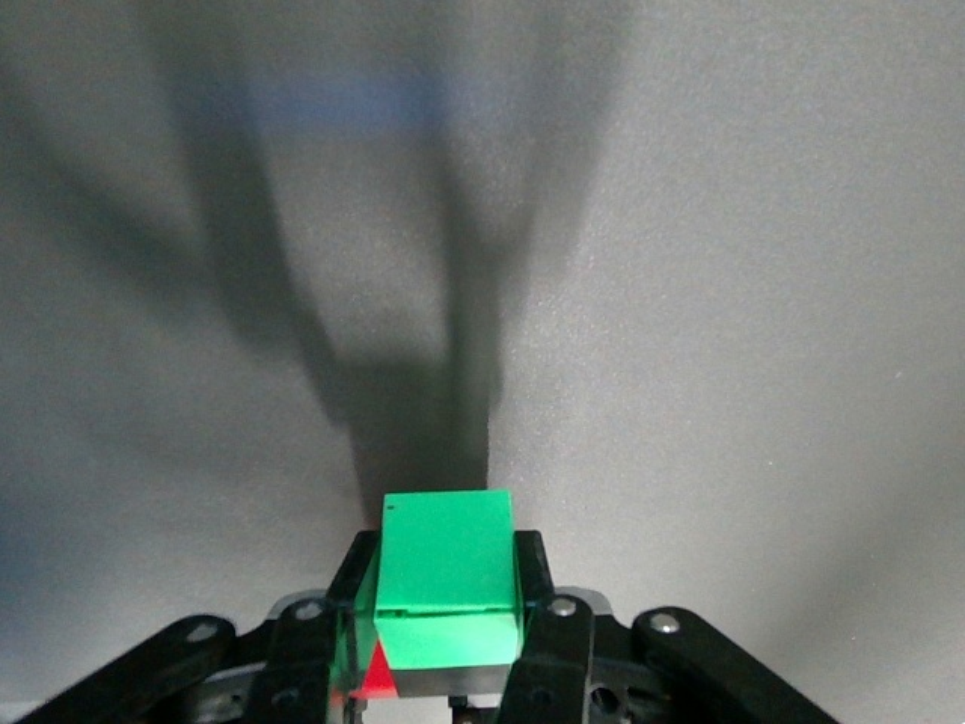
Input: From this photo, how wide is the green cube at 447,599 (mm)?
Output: About 32 millimeters, judging by the image.
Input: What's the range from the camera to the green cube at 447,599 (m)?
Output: Approximately 0.133 meters.
